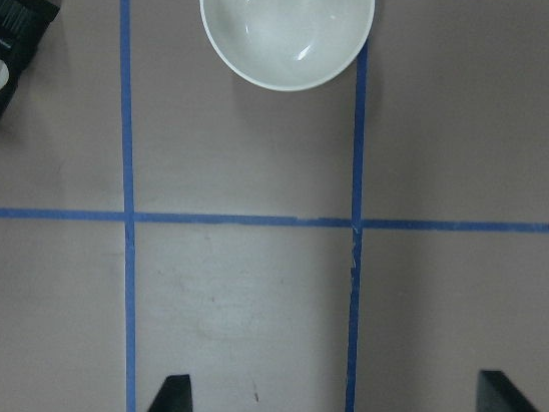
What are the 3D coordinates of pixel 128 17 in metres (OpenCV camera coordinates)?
(-0.145, -0.188, 0.474)

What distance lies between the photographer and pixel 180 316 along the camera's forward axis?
503 mm

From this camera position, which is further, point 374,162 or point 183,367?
point 183,367

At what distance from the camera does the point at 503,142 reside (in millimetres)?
468

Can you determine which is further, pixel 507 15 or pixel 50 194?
pixel 50 194

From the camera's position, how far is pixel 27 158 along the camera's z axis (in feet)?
1.614

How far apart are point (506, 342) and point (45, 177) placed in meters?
0.519

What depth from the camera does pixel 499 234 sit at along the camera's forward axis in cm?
47.8

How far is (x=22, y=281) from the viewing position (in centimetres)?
50.6

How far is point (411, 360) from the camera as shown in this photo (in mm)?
497

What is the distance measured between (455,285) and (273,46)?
312 millimetres

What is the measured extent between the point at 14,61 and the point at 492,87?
1.550 feet

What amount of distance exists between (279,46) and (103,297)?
1.050 ft

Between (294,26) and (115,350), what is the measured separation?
0.389 meters

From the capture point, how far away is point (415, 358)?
0.496 meters

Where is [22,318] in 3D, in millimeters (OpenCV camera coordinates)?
(-271, 121, 510)

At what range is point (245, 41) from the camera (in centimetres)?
46.5

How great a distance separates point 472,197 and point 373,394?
0.781 feet

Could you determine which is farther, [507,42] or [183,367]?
[183,367]

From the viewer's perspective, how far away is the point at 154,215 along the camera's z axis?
19.38 inches

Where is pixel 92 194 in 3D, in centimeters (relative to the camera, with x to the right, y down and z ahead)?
(-18.9, -1.1, 49.3)
